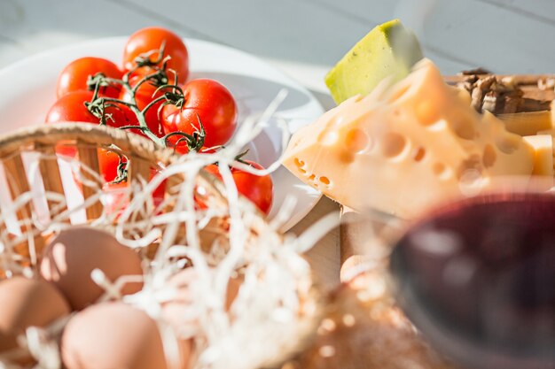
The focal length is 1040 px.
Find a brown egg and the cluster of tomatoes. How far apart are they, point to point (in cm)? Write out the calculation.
Brown egg: pixel (84, 260), depth ≈ 52.0 cm
Cluster of tomatoes: pixel (154, 105), depth ≈ 71.6 cm
Gap across the image ≈ 9.3 cm
Depth gap = 71.6 − 52.0 = 19.6 cm
Straight-line distance = √(gap across the image² + depth gap²) = √(9.3² + 19.6²) = 21.7 cm
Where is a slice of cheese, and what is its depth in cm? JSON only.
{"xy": [405, 148], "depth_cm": 58.9}
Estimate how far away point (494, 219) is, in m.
0.441
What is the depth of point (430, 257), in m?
0.435
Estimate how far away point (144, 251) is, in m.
0.560
